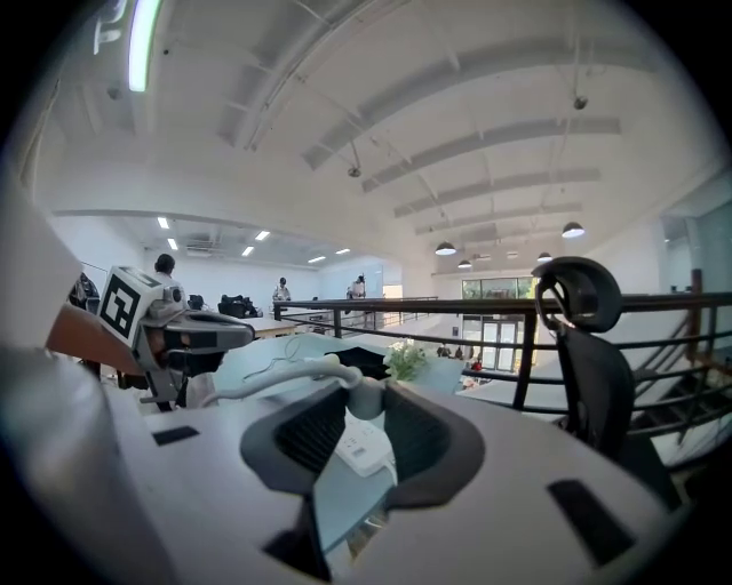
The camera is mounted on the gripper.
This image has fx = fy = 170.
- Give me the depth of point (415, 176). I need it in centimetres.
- 333.1 centimetres
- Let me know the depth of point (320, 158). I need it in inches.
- 101.7 inches
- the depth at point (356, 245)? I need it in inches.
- 149.5 inches
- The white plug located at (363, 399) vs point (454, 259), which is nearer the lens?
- The white plug located at (363, 399)
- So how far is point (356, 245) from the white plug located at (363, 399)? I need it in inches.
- 153.2 inches
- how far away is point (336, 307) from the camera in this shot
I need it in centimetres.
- 156.0 centimetres
